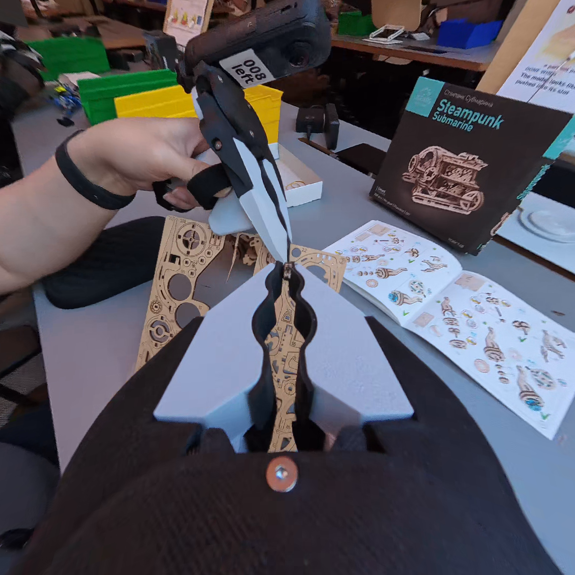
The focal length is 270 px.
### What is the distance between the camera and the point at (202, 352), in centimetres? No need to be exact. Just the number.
8

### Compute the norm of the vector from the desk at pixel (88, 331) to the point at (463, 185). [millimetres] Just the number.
504

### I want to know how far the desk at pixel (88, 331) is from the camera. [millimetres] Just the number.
311

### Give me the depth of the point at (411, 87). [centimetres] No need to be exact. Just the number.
157

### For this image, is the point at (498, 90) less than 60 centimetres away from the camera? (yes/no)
Yes

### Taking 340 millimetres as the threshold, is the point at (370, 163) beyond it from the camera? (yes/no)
Yes

